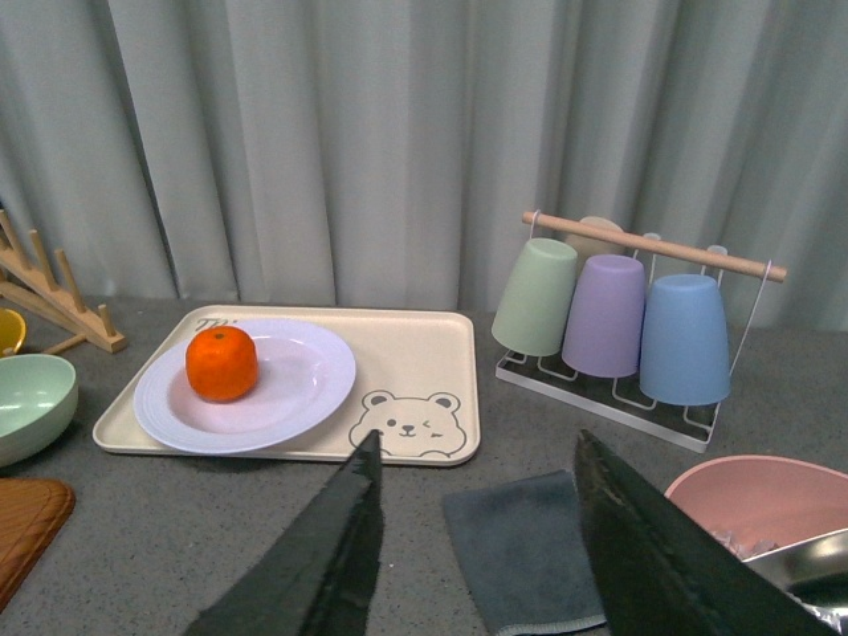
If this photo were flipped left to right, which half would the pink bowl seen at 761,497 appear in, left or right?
Left
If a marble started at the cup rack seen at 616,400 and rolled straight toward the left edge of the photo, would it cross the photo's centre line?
Yes
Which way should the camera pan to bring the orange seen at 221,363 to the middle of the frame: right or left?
Left
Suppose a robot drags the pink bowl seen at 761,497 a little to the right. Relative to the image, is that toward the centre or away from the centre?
Away from the centre
